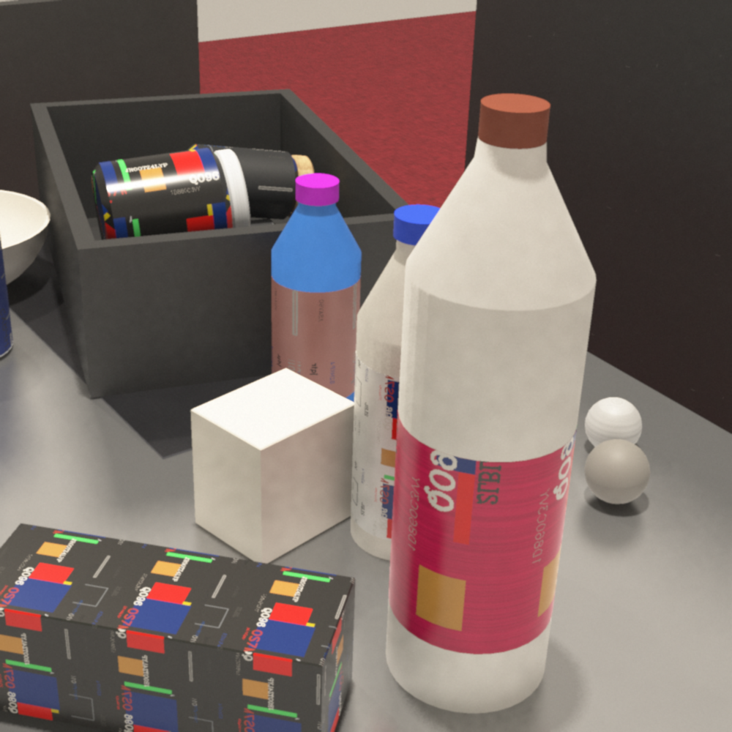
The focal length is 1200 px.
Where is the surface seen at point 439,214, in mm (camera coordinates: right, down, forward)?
(33, -68, 545)

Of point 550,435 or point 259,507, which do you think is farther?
point 259,507

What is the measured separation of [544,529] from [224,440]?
0.712 feet

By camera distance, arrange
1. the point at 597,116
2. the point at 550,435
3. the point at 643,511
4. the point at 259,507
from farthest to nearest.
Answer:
1. the point at 597,116
2. the point at 643,511
3. the point at 259,507
4. the point at 550,435

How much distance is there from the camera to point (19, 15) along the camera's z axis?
1350 millimetres

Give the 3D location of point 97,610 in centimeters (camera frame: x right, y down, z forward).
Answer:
(-13.1, 11.9, 58.7)

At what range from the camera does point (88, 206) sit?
47.88 inches

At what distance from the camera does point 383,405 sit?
2.279ft

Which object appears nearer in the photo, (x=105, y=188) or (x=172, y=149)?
(x=105, y=188)

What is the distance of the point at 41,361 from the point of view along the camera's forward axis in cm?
95.6

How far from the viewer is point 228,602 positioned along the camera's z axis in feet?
1.953

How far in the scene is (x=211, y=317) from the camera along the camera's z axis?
90.6 cm

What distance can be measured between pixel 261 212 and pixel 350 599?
538 mm

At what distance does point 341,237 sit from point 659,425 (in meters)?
0.279

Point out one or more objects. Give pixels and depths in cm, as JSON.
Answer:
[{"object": "box", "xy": [272, 464], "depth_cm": 70.5}, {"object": "ball", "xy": [613, 421], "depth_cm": 83.8}]

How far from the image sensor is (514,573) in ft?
1.934

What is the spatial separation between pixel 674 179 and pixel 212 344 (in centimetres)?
58.2

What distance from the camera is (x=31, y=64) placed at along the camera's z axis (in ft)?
4.530
